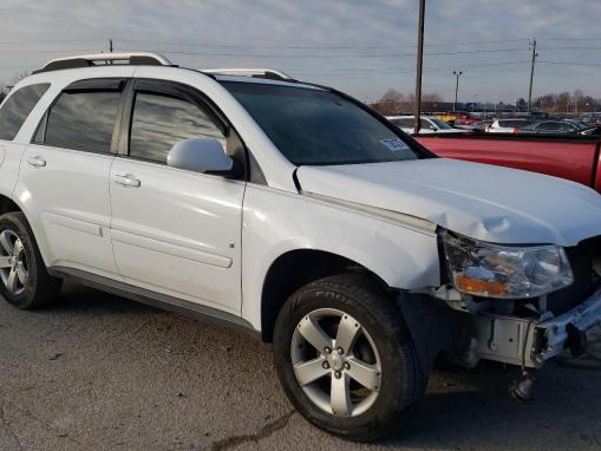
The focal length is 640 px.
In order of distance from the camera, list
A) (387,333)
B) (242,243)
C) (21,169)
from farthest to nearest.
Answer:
(21,169) → (242,243) → (387,333)

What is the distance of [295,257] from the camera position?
10.8 ft

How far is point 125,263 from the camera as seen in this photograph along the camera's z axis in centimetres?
405

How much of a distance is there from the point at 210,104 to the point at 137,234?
899mm

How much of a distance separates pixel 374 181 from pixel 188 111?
1324mm

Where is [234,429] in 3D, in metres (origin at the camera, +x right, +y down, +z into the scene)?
(-0.33, 1.02, 3.19)

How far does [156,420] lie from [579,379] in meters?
2.47

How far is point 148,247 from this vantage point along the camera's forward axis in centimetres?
385

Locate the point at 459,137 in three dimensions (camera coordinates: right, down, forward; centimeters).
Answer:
(183, -101, 740)

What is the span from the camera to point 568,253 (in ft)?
10.1

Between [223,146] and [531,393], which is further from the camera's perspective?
[223,146]

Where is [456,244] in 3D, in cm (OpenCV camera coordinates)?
(68, 9, 280)

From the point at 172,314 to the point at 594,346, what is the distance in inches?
120

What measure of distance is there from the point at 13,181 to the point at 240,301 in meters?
2.37

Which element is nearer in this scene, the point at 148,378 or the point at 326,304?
the point at 326,304

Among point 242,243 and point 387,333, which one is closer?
point 387,333

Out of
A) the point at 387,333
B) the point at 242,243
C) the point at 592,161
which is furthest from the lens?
the point at 592,161

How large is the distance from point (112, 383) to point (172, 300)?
58 cm

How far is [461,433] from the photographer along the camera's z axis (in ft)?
10.4

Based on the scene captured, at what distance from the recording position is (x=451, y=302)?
2.80m

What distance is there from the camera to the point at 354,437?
301 centimetres

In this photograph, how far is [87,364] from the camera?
13.1 feet

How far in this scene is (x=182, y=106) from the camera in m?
3.89
